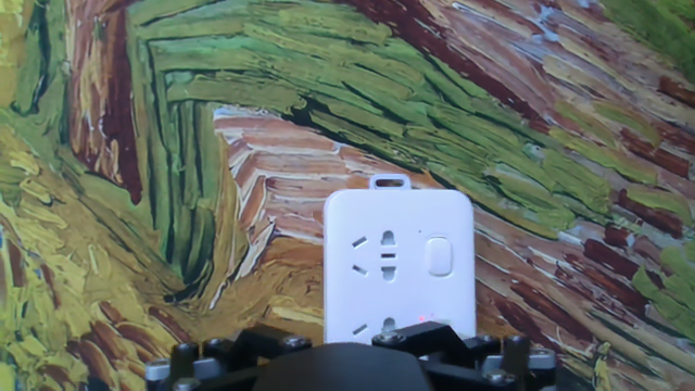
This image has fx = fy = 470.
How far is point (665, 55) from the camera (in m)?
0.271
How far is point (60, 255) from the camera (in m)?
0.240
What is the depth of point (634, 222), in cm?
27.3
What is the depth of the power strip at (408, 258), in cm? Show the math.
Real size ≈ 7.5 cm
Edge pixels: (324, 260), (474, 257)
Apparent size = √((474 - 324)² + (260 - 257)²) = 150 px
Distance = focal length · real size / apparent size = 470 · 7.5 / 150 = 23.5 cm
